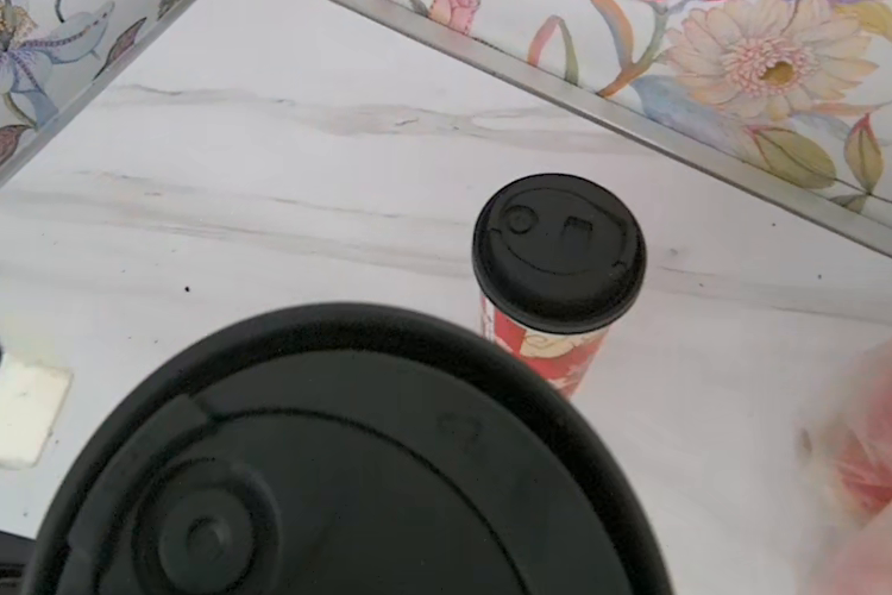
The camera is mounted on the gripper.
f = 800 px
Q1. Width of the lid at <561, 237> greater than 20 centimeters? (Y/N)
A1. N

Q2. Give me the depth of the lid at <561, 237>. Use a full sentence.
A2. In this image, the depth of the lid at <561, 237> is roughly 16.2 inches.

